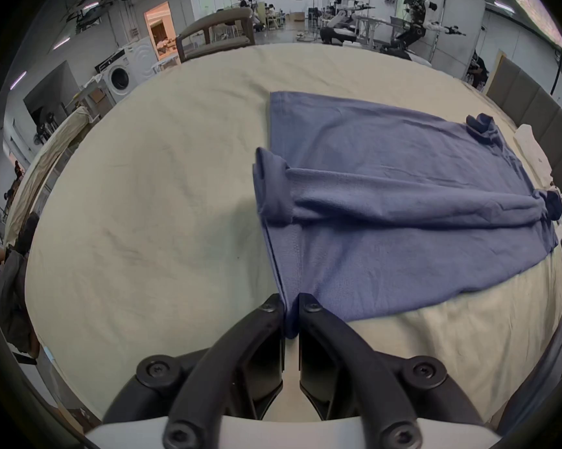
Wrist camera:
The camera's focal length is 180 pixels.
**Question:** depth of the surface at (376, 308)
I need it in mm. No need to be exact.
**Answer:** It's about 131 mm away.

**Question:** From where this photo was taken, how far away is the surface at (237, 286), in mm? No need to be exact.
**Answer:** Depth: 143 mm.

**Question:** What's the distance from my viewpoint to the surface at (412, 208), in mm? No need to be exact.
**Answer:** Estimated at 148 mm.

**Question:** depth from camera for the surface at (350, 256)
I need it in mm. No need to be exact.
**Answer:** The depth is 146 mm.

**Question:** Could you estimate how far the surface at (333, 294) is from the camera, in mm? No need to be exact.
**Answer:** It's 136 mm away.

